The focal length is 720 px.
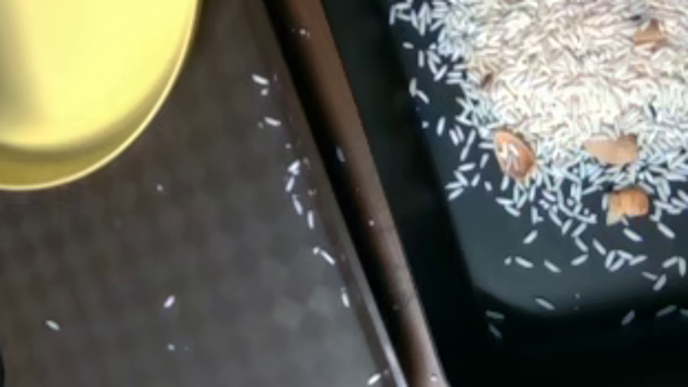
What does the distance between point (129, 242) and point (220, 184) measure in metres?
0.053

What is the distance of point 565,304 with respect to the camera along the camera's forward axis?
268mm

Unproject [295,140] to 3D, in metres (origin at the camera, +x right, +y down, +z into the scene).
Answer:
(-0.019, -0.021, 0.284)

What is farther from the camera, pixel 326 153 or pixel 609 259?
pixel 326 153

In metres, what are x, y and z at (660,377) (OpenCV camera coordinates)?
(0.106, 0.061, 0.248)

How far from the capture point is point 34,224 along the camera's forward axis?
12.99 inches

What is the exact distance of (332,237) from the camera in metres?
0.288

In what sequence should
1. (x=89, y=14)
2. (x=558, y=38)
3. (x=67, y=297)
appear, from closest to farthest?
(x=558, y=38) < (x=89, y=14) < (x=67, y=297)

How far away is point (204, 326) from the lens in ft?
1.033

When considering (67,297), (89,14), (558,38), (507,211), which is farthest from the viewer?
(67,297)

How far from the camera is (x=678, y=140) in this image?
242 mm

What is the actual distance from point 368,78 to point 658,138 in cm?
10.2

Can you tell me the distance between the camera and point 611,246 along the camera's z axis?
0.258m

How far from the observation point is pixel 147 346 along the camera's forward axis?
1.070 ft

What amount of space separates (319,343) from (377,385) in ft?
0.093

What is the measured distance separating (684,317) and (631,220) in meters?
0.039

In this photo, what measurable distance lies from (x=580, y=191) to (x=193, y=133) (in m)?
0.154

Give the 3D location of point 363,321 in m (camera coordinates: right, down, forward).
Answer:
(0.008, 0.050, 0.293)

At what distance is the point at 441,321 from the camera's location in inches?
10.38

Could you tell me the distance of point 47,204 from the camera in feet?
1.068

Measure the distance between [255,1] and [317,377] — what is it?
0.154m

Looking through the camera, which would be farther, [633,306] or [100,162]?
[100,162]

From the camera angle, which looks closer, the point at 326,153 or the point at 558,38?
the point at 558,38
